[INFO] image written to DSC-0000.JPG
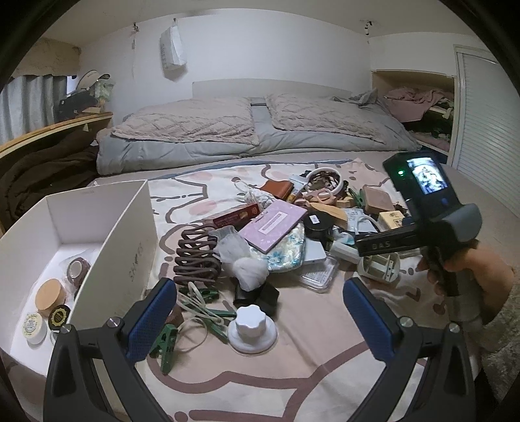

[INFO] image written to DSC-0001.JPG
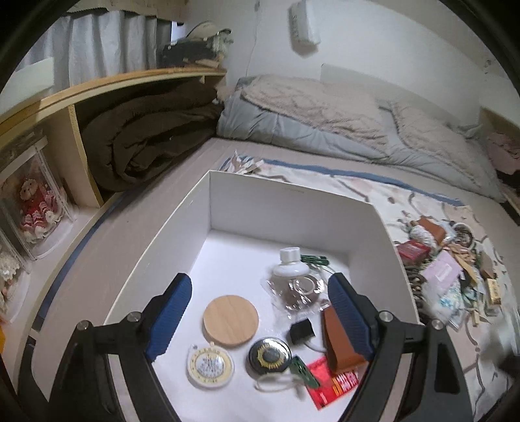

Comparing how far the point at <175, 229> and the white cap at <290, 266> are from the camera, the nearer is the point at <175, 229>.
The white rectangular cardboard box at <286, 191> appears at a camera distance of 29.0 cm.
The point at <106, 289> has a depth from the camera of 24.7 cm.
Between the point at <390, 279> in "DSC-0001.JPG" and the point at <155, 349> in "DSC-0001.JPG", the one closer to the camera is the point at <155, 349> in "DSC-0001.JPG".
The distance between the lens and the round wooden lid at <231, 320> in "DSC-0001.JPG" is 21.9 cm.
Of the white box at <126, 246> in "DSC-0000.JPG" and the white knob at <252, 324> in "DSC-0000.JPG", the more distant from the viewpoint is the white box.
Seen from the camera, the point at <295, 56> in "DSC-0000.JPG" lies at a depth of 99.6 cm.
